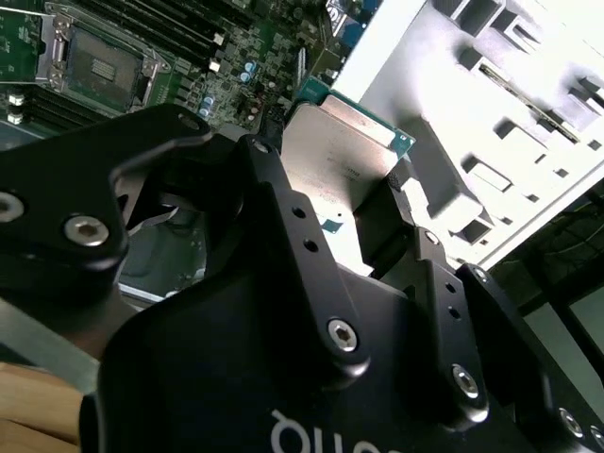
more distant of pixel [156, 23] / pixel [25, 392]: pixel [25, 392]
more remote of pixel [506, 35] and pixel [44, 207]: pixel [506, 35]
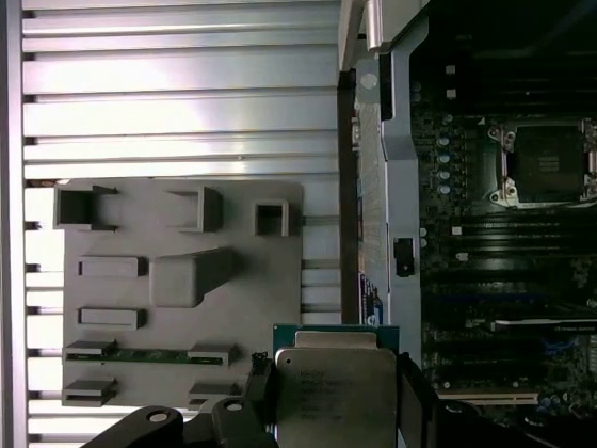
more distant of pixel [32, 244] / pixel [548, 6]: pixel [32, 244]
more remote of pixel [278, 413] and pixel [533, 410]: pixel [533, 410]
